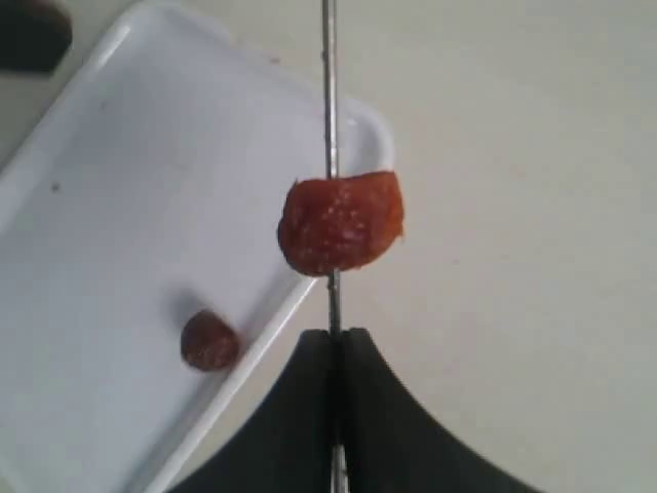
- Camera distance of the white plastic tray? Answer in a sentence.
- That's 0.276 m.
